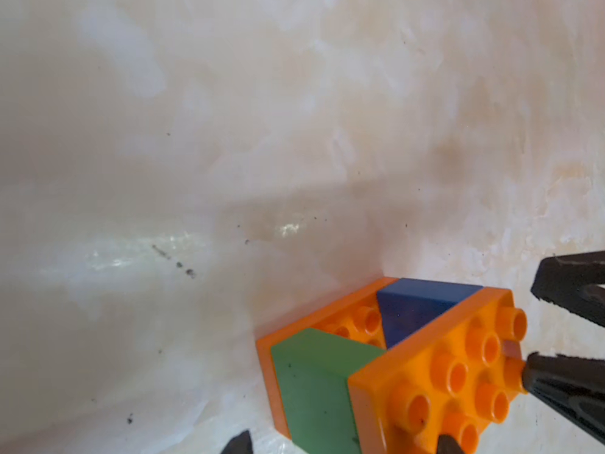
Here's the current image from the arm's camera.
1. Which has the lower depth value, the spot at (297, 43) or the spot at (201, 176)? Answer in a sentence.
Comparing the spot at (297, 43) with the spot at (201, 176), the nearer to the camera is the spot at (201, 176).
2. Camera distance of the spot at (156, 23)? A rough figure will do. Answer in a sentence.
The distance from the camera to the spot at (156, 23) is 12 centimetres.
3. Checking: how far is the spot at (27, 340) from the spot at (87, 71)? A rough figure will do. Answer in a sentence.
The segment joining the spot at (27, 340) and the spot at (87, 71) has a length of 7 centimetres.
4. what depth is the spot at (27, 340) at
A rough figure will do. Answer in a sentence.
From the lens, the spot at (27, 340) is about 11 centimetres away.
